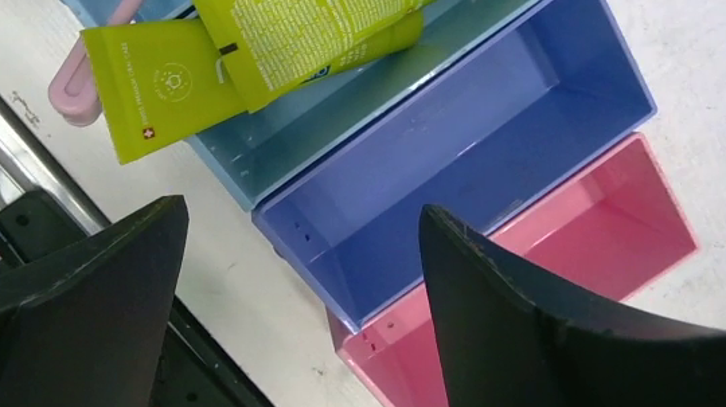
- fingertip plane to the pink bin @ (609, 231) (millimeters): 71
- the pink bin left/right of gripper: right
